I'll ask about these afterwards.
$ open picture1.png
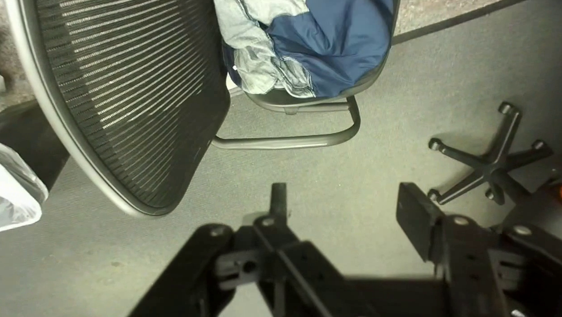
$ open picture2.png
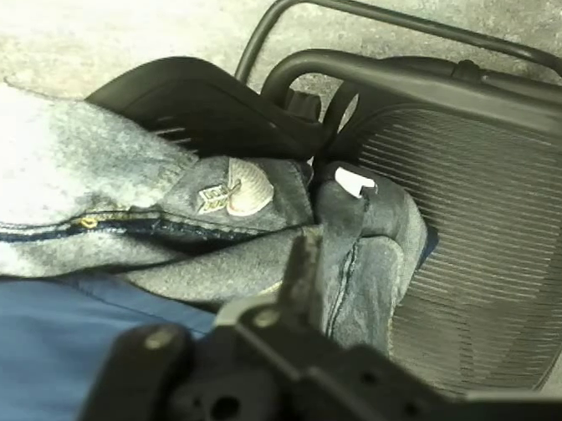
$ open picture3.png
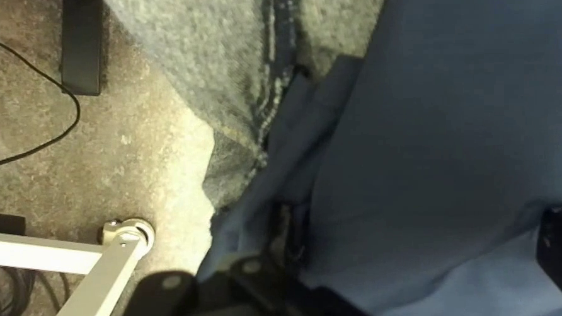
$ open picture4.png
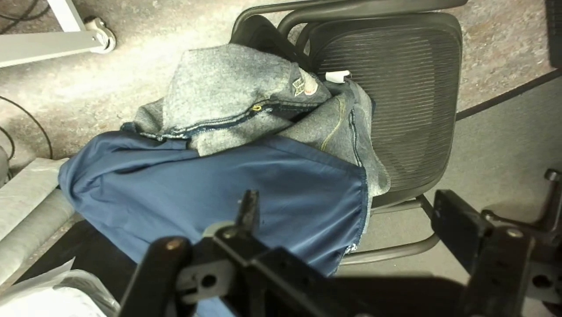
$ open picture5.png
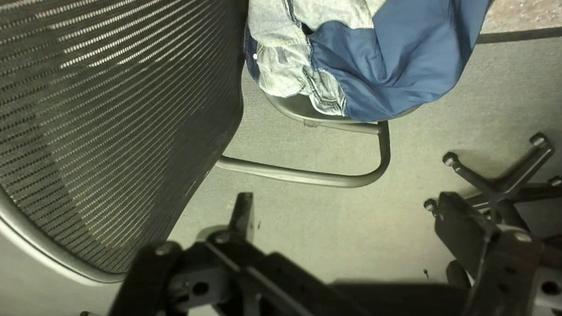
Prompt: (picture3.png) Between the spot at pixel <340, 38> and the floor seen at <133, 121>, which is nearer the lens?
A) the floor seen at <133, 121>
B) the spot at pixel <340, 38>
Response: B)

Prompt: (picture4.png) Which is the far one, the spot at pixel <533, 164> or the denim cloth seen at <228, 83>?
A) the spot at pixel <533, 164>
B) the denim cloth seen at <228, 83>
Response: A)

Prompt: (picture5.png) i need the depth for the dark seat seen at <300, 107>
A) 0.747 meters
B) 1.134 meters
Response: A)

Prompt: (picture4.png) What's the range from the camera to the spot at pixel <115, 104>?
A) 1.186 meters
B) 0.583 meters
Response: A)

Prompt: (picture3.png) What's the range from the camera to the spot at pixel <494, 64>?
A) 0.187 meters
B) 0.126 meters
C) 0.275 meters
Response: B)

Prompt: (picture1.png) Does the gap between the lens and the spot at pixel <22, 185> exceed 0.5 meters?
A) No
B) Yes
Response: B)

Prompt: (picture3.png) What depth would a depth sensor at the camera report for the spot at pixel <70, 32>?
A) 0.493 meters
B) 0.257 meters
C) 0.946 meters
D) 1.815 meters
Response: C)

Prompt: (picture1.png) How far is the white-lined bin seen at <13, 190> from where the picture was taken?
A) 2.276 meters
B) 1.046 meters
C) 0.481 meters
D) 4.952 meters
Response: B)

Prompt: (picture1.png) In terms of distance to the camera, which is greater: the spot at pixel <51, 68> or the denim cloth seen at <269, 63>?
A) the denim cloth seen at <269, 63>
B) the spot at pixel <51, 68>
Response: A)

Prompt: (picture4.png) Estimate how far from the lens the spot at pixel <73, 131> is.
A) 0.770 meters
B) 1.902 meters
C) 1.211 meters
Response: C)

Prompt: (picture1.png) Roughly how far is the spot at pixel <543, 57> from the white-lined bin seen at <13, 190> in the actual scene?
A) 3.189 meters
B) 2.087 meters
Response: B)

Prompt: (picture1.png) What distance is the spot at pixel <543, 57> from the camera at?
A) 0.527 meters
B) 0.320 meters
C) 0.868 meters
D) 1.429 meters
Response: D)

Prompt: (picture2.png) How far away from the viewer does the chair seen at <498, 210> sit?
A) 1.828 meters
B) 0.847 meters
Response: B)

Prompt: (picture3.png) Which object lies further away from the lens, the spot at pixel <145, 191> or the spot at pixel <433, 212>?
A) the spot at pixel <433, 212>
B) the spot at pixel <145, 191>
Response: B)

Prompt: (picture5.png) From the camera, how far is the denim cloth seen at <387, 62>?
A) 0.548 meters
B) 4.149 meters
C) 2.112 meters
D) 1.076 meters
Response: A)

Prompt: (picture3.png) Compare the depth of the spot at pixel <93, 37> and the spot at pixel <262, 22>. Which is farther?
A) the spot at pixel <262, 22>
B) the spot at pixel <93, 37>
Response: B)

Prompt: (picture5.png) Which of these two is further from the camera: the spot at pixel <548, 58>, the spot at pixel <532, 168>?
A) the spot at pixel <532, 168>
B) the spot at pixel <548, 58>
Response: A)

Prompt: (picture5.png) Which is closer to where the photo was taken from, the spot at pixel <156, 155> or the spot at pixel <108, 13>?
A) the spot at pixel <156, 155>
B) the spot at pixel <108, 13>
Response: B)

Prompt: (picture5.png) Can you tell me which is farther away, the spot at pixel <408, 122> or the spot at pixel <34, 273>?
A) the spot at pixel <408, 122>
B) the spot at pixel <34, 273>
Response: B)

